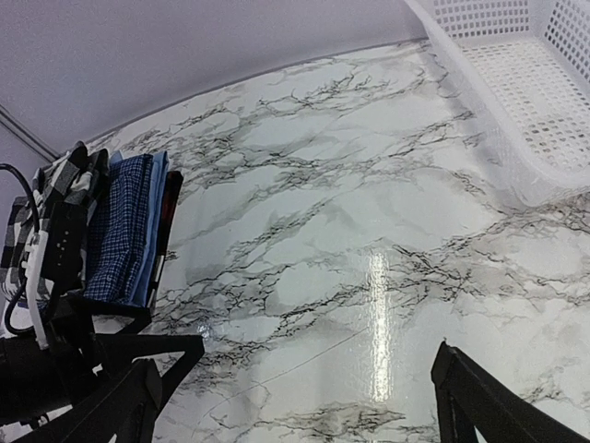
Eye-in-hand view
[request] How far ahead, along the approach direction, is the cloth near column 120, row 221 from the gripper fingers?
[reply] Approximately 24.5 centimeters.
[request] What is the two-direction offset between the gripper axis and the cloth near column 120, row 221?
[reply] 19.8 centimeters to the left, 6.5 centimeters down.
